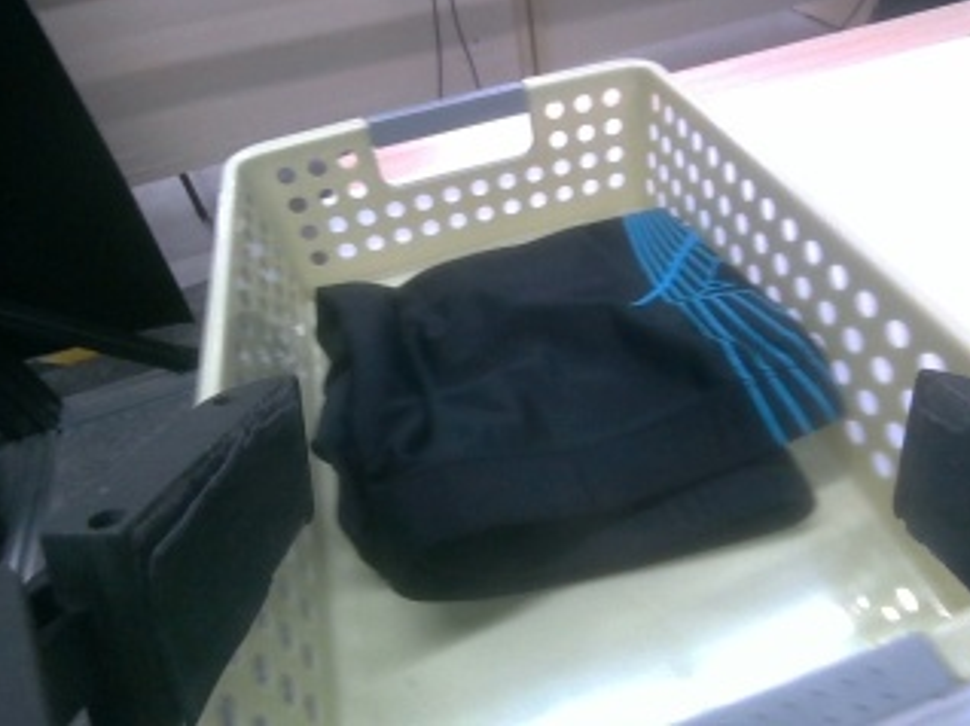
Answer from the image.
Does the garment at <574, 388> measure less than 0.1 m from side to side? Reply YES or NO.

NO.

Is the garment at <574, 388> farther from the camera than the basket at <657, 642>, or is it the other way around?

The garment.

